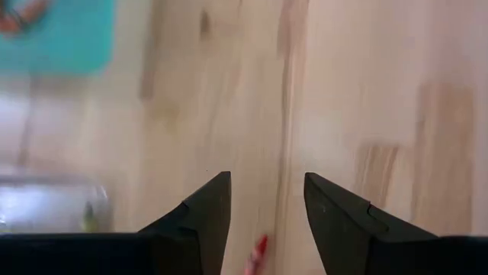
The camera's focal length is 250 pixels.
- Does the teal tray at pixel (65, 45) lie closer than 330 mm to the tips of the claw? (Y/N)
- Y
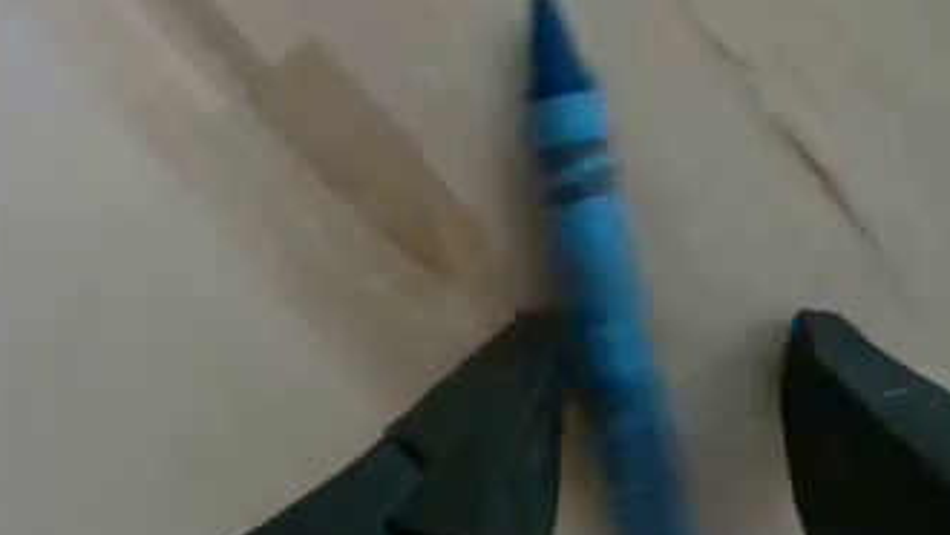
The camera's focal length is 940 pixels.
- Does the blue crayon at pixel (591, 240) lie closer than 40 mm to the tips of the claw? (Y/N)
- Y
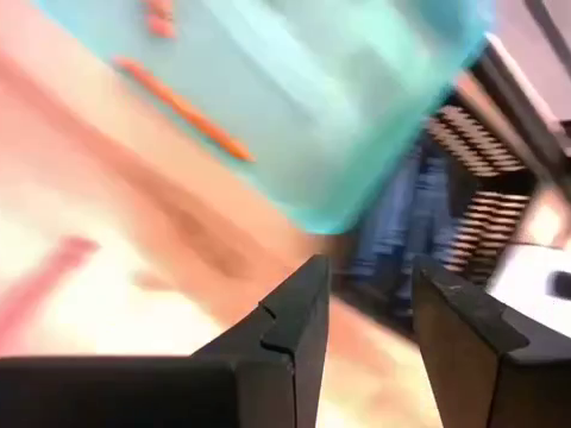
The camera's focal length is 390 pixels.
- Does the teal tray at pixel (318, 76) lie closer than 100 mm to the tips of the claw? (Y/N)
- N
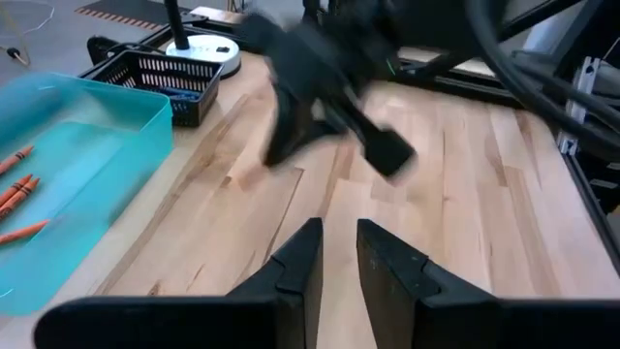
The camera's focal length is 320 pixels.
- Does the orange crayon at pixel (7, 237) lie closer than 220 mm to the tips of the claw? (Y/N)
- N
